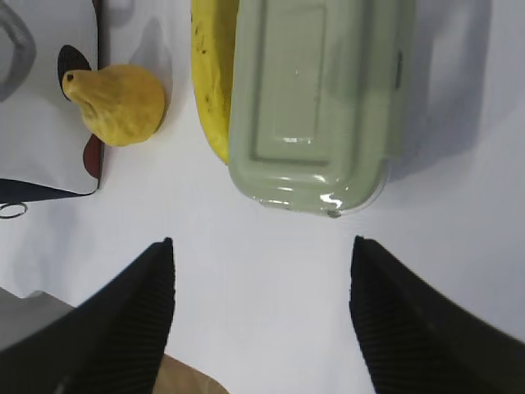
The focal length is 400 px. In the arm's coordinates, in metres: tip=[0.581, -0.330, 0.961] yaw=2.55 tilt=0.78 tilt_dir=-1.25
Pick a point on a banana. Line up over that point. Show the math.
Banana: at (214, 16)
Where the gripper would land: (412, 227)
Gap right in the picture ≈ -0.131 m
Gap up in the picture ≈ 0.150 m
Picture right, in the arm's axes = (cos(yaw), sin(yaw)) = (cos(2.55), sin(2.55)) = (-0.830, 0.558)
Picture up, in the arm's axes = (-sin(yaw), cos(yaw)) = (-0.558, -0.830)
Move = gap right × picture right + gap up × picture up = -0.131 × (-0.830, 0.558) + 0.150 × (-0.558, -0.830) = (0.025, -0.198) m
Target = tip + move = (0.581, -0.330) + (0.025, -0.198) = (0.606, -0.528) m
Distance to move = √(0.025² + (-0.198)²) = 0.200 m
Already lined up (within 0.02 m)? 0.200 ≥ 0.02, so no
